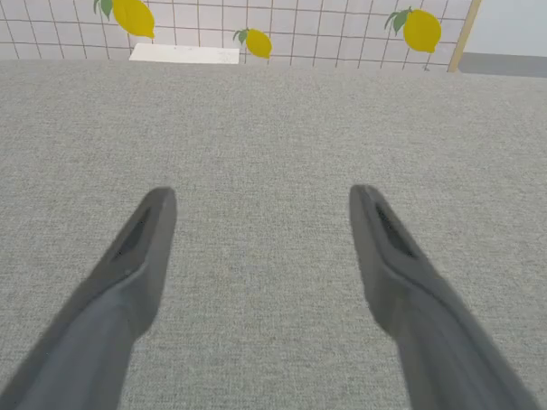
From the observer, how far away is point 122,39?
2.928ft

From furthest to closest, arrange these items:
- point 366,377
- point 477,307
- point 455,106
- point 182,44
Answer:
point 182,44
point 455,106
point 477,307
point 366,377

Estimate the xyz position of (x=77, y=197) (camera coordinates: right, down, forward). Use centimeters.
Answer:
(-12.3, -0.5, 26.8)

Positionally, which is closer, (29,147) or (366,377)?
(366,377)

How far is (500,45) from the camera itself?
1.133 meters

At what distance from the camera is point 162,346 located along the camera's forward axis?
20.6 centimetres

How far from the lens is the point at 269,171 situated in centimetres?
29.6

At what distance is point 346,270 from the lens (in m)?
0.243

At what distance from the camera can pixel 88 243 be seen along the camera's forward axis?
0.798 ft

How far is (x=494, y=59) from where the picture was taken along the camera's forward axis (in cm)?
116.1

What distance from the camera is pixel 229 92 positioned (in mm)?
375

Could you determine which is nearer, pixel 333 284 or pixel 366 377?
pixel 366 377

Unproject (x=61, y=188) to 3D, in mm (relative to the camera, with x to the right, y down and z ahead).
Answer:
(-135, -11, 272)

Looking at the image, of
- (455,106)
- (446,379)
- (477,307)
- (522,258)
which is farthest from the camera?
(455,106)

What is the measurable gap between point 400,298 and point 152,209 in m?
0.054

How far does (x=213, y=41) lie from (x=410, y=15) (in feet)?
1.332

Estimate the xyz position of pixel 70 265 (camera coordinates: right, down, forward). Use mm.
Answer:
(-109, 33, 232)

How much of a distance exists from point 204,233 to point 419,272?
0.183m

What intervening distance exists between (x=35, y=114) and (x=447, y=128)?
326 millimetres

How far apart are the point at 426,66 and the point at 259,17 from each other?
1.252 ft

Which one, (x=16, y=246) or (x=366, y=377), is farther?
(x=16, y=246)

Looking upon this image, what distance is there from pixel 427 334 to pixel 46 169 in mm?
280

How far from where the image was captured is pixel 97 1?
32.68 inches
